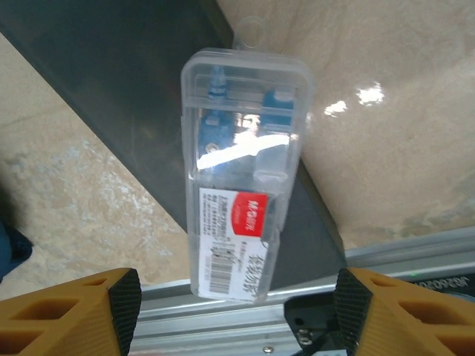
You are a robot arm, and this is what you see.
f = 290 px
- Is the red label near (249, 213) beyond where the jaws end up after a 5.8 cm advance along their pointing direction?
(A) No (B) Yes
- A
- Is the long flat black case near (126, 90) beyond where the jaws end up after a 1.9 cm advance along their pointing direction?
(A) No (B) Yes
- B
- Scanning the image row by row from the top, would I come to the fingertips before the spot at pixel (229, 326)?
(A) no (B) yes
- B
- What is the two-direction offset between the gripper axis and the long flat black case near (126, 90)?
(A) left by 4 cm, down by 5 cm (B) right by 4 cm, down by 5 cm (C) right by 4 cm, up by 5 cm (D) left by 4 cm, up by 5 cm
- D
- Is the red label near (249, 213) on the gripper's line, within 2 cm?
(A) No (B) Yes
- B
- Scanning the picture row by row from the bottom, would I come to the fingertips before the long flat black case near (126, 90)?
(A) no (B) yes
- B
